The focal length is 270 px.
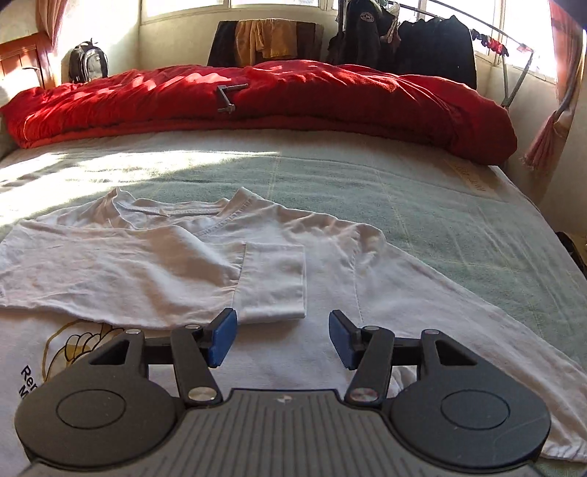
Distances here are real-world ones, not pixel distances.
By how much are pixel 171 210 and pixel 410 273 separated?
26.9 cm

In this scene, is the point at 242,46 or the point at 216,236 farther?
the point at 242,46

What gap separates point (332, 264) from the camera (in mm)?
236

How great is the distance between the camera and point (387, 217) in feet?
1.024

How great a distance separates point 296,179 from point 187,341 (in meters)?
0.322

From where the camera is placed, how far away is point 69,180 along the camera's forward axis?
383mm

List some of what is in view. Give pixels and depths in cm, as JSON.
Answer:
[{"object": "backpack", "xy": [88, 62], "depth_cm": 103.2}, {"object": "sleeve", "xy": [273, 279], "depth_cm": 21.5}, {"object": "grey metal crank", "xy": [222, 91], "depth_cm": 56.3}, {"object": "red duvet", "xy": [257, 103], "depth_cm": 53.9}]

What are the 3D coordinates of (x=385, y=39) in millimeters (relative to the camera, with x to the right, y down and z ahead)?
(559, -1187, 1101)

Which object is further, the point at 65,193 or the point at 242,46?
the point at 242,46

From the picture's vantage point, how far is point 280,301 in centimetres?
19.5

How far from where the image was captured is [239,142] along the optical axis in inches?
19.02

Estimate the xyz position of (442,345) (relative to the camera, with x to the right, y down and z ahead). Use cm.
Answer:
(5.3, 3.1, 7.7)

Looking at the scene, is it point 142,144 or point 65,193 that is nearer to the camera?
point 65,193

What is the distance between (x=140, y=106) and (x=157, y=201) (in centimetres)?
42.9

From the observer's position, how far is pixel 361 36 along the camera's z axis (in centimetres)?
94.7

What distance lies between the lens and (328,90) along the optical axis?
51.1 cm

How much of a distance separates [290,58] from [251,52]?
0.238 m

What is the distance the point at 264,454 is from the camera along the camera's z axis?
0.041 metres
